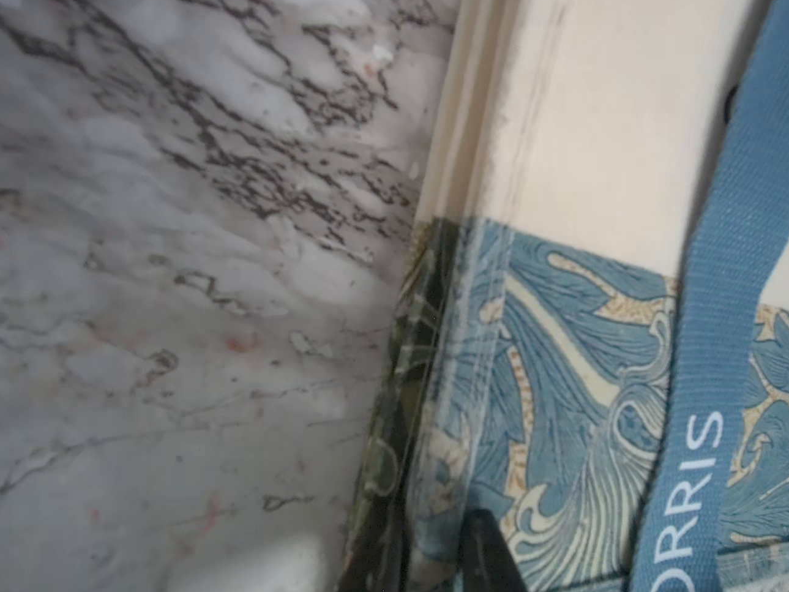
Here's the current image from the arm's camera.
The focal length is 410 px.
sideways move to the bag at 596,140 = 0.04 meters to the right
Image vertical correction to aim the fingers at the bag at 596,140 = Up
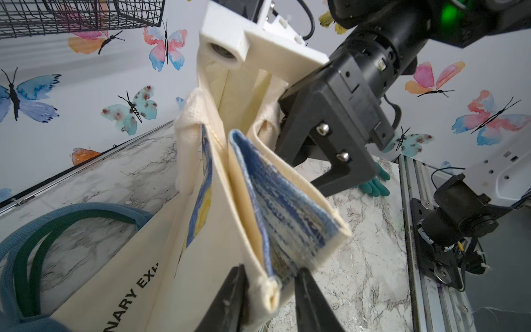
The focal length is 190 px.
Image vertical correction to aim the fingers at the bag at 258,201 = Up
